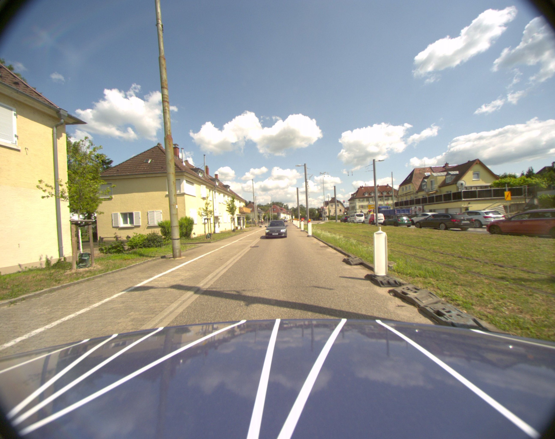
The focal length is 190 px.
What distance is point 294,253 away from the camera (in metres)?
9.16

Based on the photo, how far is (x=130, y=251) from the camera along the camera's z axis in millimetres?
11475

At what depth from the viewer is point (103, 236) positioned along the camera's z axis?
18888 millimetres

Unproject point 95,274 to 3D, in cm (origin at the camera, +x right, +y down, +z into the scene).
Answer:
(-601, 172, 641)

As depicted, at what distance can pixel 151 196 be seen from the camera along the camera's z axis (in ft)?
61.0

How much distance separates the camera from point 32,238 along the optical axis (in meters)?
7.29

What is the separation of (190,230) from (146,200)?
5.51m

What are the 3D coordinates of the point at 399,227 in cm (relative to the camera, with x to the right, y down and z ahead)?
(1277, 63, 2056)

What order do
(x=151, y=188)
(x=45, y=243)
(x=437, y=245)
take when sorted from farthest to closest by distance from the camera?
(x=151, y=188) → (x=437, y=245) → (x=45, y=243)

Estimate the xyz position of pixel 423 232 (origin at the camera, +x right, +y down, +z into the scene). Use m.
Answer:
(11.60, 0.90, 15.64)

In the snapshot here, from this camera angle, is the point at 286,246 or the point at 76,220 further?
the point at 286,246

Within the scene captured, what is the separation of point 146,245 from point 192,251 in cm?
268

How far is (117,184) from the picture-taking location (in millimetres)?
18705

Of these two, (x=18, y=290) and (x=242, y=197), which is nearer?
(x=18, y=290)

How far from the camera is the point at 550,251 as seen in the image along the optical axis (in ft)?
24.9

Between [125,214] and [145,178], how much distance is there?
4.16 metres

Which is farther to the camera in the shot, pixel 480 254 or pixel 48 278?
pixel 480 254

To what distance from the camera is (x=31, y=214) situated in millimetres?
7307

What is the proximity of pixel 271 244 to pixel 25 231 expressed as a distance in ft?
34.7

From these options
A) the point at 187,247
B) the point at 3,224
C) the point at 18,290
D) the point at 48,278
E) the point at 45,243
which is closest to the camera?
the point at 18,290

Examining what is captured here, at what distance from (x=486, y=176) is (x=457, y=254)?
38.6m

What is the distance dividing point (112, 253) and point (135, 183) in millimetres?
11766

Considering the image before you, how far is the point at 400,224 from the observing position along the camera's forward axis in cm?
2239
